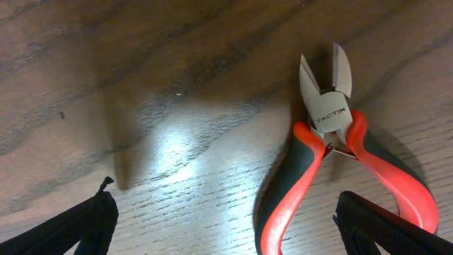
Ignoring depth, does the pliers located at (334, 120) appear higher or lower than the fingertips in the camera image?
higher
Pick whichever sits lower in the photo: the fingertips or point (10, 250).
point (10, 250)
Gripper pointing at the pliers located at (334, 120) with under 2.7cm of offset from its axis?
nope
